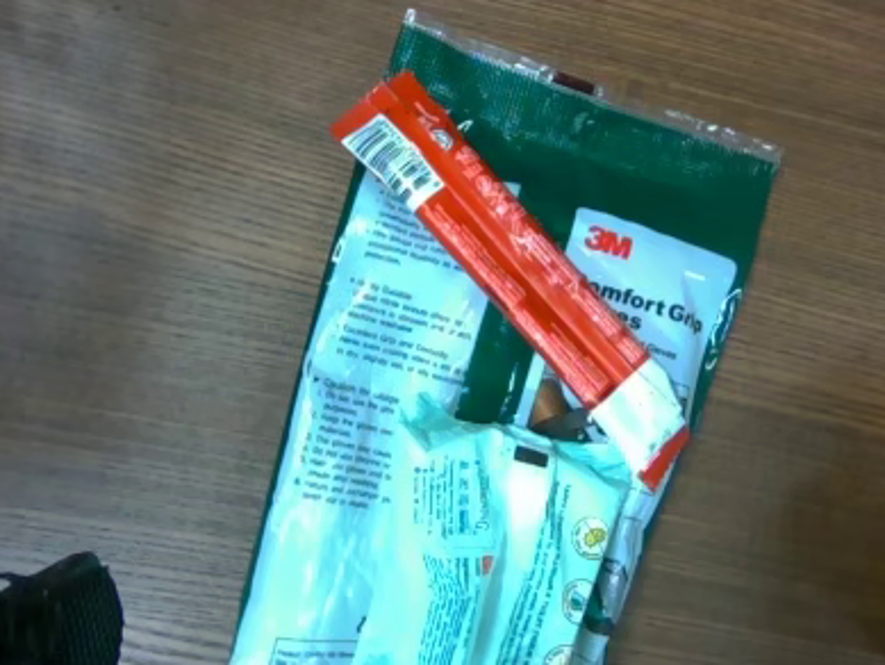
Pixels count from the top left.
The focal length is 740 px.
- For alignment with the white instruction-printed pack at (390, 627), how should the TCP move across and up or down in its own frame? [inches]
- The alignment correction needed for the white instruction-printed pack at (390, 627) in the gripper's frame is 1.7 in to the left and 4.0 in down.
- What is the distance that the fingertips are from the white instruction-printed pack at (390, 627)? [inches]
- The fingertips are 5.5 in from the white instruction-printed pack at (390, 627).
